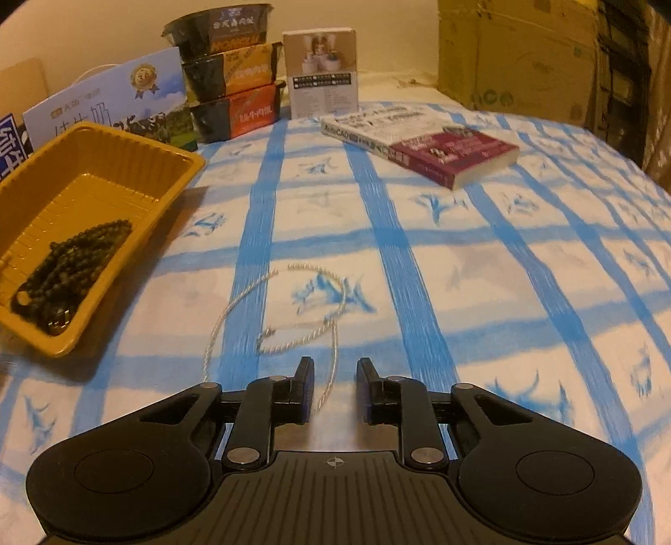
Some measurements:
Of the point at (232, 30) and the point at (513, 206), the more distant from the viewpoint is the point at (232, 30).
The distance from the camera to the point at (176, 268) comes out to 247 mm.
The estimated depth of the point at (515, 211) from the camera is 285 mm.
